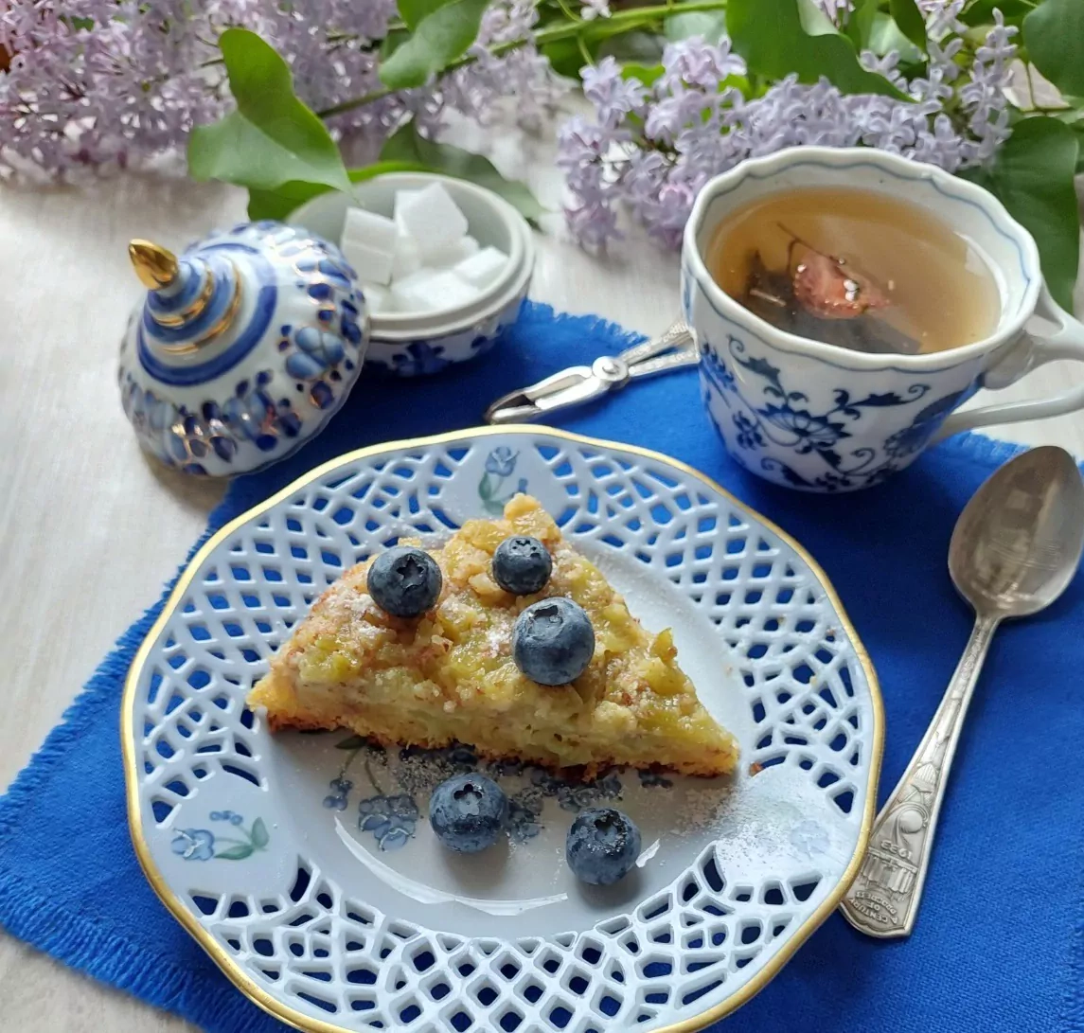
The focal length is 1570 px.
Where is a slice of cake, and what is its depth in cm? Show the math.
Pixel: (483, 665)
Endpoints: (292, 638), (730, 734)
Size in the image = √((730 − 292)² + (734 − 638)²) = 448 px
Physical size ≈ 11.0 cm
Depth = focal length × physical size / size in the image = 1570 × 11.0 / 448 = 38.5 cm
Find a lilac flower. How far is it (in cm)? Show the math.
Pixel: (739, 127)
Endpoints: (558, 163), (1006, 75)
Size in the image = √((1006 − 558)² + (163 − 75)²) = 457 px
Physical size ≈ 13.6 cm
Depth = focal length × physical size / size in the image = 1570 × 13.6 / 457 = 46.7 cm
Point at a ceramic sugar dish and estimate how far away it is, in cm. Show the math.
Pixel: (240, 346)
Endpoints: (148, 450), (331, 244)
Size in the image = √((331 − 148)² + (450 − 244)²) = 276 px
Physical size ≈ 7.5 cm
Depth = focal length × physical size / size in the image = 1570 × 7.5 / 276 = 42.7 cm
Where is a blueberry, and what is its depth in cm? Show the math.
Pixel: (553, 641)
Endpoints: (544, 684), (561, 596)
Size in the image = √((561 − 544)² + (684 − 596)²) = 90 px
Physical size ≈ 2.1 cm
Depth = focal length × physical size / size in the image = 1570 × 2.1 / 90 = 36.6 cm
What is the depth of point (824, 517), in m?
0.435
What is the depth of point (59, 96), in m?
0.501
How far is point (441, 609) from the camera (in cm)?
39.2
